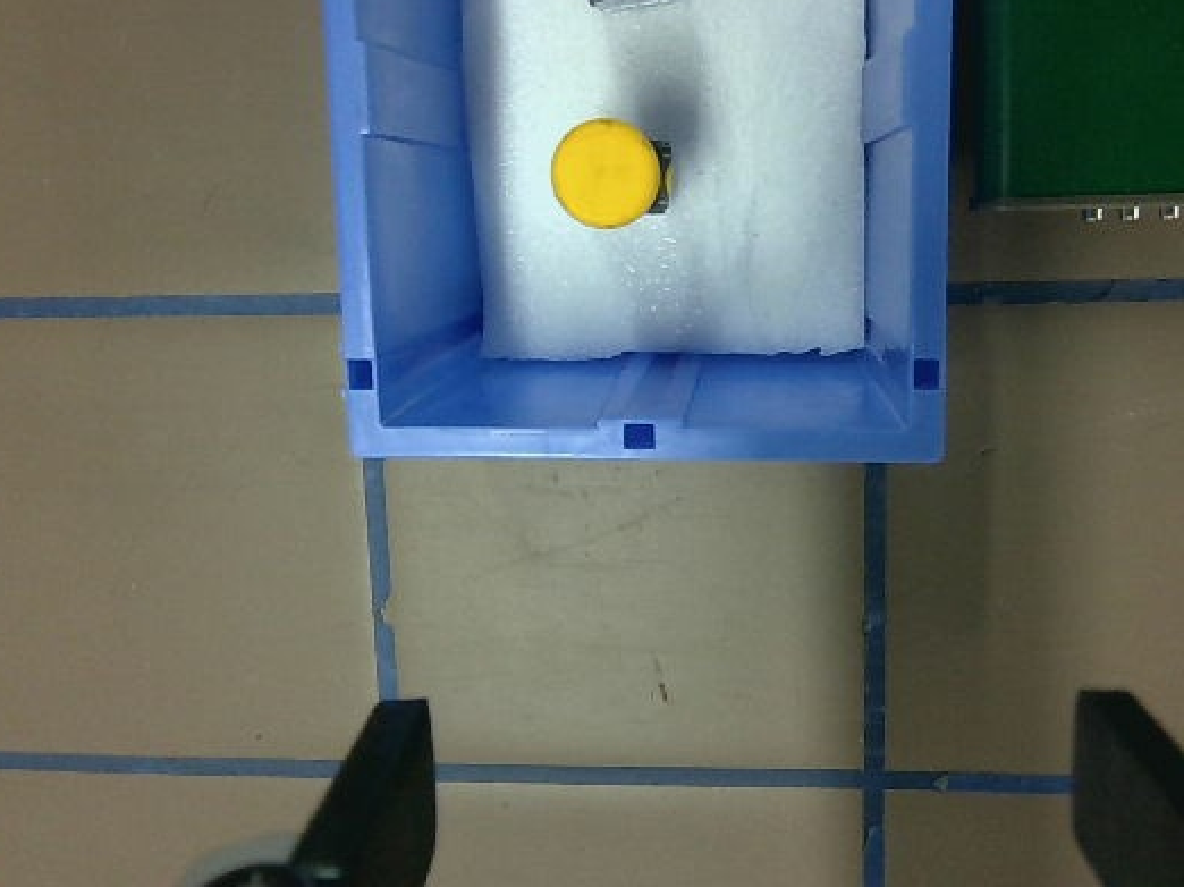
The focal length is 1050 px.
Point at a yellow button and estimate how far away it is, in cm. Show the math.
Position in the image: (604, 162)
Edge pixels: (552, 173), (661, 173)
Size in the image = 661 − 552 = 109 px
True size ≈ 3.8 cm
Depth = focal length × true size / size in the image = 1050 × 3.8 / 109 = 36.6 cm
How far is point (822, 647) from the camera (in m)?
0.50
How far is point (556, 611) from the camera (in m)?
0.51
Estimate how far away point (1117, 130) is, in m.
0.39
